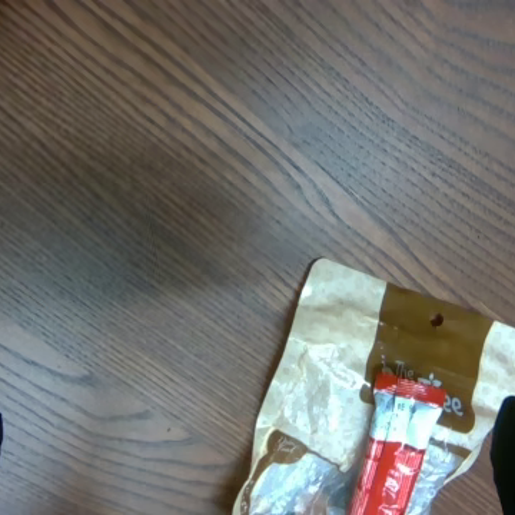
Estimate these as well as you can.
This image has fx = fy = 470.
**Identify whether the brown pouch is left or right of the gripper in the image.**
From what I can see, right.

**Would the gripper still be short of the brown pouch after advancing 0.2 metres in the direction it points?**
No.

